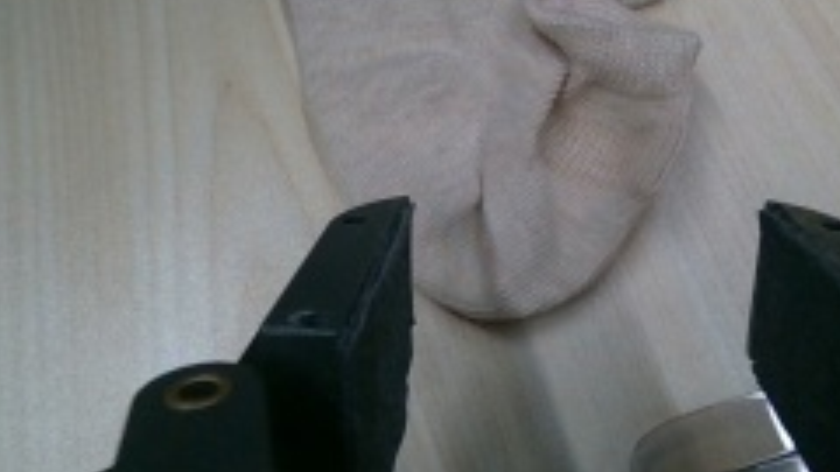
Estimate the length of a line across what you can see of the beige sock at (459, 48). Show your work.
True size ≈ 8.3 cm
Edge pixels: (299, 48), (698, 48)
Apparent size = 698 - 299 = 399 px
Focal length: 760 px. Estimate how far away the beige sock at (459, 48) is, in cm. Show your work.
Distance from the camera = focal length × true size / apparent size = 760 × 8.3 / 399 = 15.8 cm
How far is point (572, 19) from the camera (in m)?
0.155
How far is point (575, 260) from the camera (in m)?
0.138
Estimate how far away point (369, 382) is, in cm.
7.6
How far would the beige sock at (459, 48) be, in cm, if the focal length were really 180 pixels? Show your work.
Distance from the camera = focal length × true size / apparent size = 180 × 8.3 / 399 = 3.7 cm
